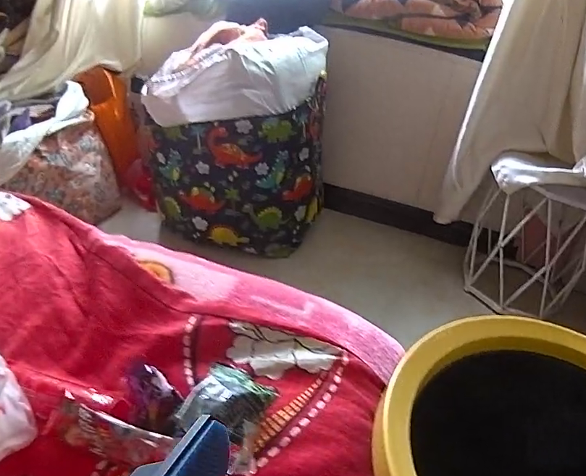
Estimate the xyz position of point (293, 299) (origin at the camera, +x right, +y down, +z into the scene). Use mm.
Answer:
(0, 52, 380)

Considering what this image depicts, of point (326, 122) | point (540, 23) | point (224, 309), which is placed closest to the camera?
point (224, 309)

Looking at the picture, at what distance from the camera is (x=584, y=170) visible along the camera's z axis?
936mm

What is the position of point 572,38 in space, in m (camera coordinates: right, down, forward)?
(0.695, -0.569, 0.937)

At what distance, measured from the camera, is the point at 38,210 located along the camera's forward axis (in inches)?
17.03

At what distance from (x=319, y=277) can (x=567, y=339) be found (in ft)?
3.216

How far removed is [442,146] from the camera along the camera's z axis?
4.510ft

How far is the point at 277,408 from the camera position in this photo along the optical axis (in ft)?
0.866

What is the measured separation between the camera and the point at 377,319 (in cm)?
115.7

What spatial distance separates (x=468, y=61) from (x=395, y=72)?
0.760 feet

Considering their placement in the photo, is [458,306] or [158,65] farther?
[158,65]

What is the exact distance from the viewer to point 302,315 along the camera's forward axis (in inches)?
14.25

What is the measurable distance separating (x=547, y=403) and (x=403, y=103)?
1193 millimetres

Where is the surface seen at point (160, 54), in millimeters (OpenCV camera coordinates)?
(-545, -709, 1587)

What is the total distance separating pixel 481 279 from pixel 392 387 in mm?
1174

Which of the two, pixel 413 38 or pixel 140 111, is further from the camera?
pixel 140 111

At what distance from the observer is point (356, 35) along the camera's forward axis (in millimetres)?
1320

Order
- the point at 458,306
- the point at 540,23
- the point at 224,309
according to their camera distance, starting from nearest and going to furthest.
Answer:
the point at 224,309 < the point at 540,23 < the point at 458,306

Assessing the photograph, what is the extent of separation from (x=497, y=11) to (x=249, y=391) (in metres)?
1.342

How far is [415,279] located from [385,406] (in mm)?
1125

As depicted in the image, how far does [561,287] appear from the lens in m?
1.207

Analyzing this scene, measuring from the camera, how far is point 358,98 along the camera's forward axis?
1.404 m

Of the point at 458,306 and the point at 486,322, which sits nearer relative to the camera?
the point at 486,322
